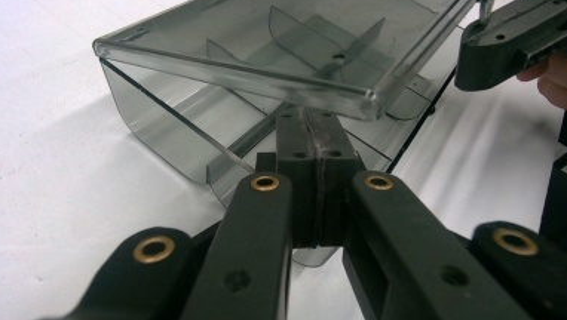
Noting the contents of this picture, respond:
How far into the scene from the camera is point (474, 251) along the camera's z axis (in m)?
0.060

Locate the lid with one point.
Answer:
(284,48)

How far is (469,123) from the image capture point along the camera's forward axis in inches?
8.87

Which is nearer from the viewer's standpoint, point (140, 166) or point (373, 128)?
point (140, 166)

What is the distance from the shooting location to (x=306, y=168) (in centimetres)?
8.4

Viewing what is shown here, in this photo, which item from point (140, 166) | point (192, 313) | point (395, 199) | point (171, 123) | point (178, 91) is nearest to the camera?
point (192, 313)

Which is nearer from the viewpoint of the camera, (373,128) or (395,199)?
(395,199)

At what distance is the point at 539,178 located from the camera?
207mm

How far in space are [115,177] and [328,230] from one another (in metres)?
0.113

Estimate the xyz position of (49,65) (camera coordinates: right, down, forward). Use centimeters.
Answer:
(-13.4, -5.4, 18.4)

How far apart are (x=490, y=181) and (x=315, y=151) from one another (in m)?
0.164

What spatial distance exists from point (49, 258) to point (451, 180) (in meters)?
0.206

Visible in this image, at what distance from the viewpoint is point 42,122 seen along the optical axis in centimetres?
16.2

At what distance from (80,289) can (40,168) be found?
0.204 ft

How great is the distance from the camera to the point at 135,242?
6.2cm

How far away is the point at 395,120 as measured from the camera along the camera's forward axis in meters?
0.212

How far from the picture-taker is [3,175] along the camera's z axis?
0.143 m

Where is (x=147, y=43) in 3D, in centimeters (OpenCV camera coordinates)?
(-6.2, -5.4, 14.7)
